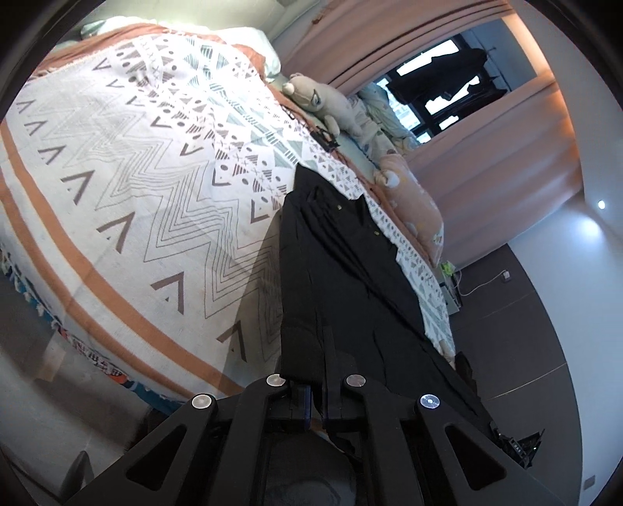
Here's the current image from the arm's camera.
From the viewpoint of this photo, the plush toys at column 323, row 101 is 102.4 cm away.
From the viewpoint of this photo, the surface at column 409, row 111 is 203.1 cm away.
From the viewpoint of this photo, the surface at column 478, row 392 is 130.1 cm away.
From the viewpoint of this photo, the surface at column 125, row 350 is 14.5 cm away.
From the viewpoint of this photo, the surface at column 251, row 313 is 27.4 cm away.
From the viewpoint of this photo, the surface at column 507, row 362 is 125.1 cm away.
